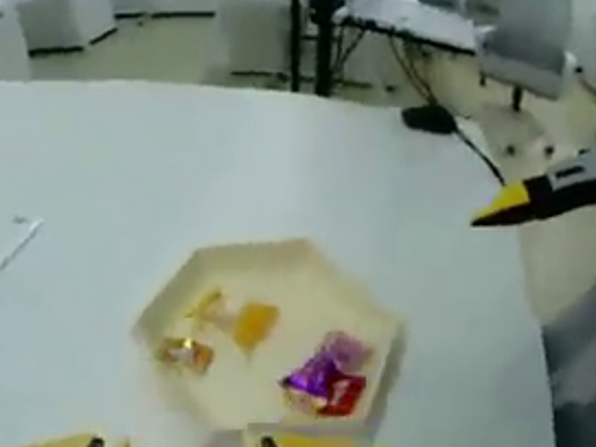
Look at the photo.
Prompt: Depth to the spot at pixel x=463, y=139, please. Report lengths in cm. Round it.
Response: About 75 cm.

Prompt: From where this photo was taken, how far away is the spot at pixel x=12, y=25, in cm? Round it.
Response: I'd estimate 247 cm.

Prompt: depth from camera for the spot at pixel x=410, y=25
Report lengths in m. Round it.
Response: Close to 0.83 m.

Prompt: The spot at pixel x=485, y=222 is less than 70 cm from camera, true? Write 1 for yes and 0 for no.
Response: 1

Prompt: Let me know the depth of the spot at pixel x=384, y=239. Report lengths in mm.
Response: Its depth is about 520 mm.

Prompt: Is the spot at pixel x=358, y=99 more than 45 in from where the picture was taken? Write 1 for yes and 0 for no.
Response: 1

